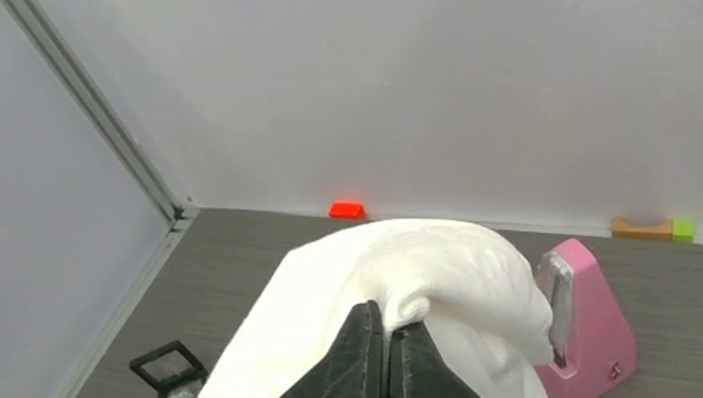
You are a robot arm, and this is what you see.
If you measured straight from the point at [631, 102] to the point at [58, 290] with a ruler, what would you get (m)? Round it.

About 0.85 metres.

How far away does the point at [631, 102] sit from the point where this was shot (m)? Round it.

About 0.69 metres.

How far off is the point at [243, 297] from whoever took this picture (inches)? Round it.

About 37 inches.

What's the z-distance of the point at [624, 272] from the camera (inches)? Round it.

About 30 inches.

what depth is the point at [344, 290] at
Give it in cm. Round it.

About 16 centimetres.

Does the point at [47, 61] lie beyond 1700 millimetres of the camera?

No.

